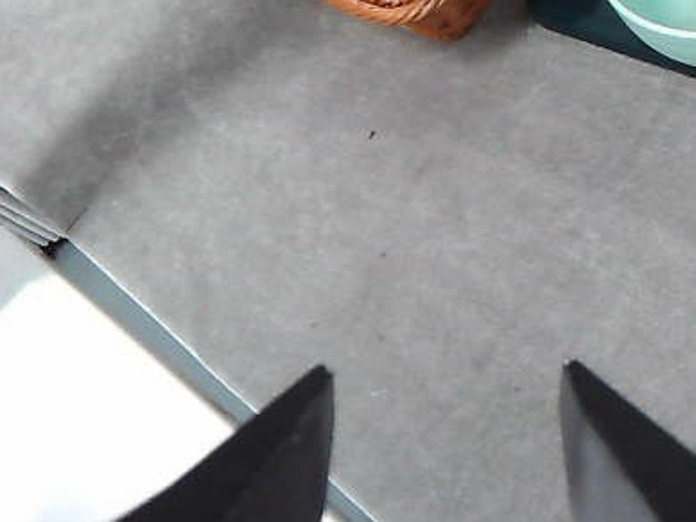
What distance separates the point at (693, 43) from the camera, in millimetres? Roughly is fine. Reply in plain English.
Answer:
The scene depth at the point at (693, 43) is 321 mm.
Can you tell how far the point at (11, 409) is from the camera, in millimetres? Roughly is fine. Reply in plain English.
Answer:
Looking through the camera, the point at (11, 409) is about 498 mm away.
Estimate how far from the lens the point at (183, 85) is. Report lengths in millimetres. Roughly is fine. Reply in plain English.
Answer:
From the viewpoint of this photo, the point at (183, 85) is 548 mm away.
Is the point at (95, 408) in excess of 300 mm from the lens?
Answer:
yes
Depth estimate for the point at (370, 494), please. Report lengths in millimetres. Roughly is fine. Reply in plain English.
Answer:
In camera coordinates, the point at (370, 494) has a depth of 367 mm.
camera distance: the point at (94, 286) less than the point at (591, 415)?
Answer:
no
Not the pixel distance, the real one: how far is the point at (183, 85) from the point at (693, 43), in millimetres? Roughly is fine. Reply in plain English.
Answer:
The point at (183, 85) and the point at (693, 43) are 341 mm apart.
